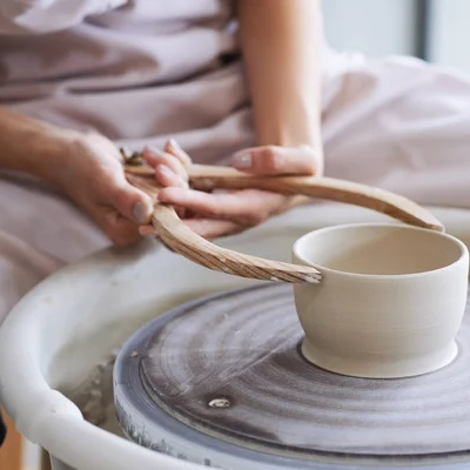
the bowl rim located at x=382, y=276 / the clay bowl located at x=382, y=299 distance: 15 millimetres.
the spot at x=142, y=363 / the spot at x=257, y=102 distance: 310 millimetres.
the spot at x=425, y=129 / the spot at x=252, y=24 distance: 177 millimetres.
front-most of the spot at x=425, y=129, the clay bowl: The clay bowl.
